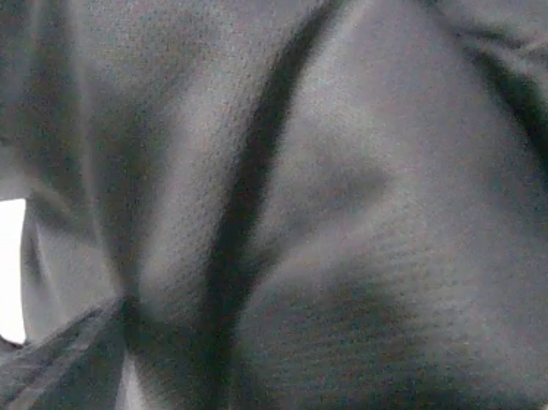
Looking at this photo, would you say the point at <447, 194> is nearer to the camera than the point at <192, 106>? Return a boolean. True
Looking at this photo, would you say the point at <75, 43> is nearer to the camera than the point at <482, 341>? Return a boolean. False
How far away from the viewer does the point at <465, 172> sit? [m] About 0.089 metres.
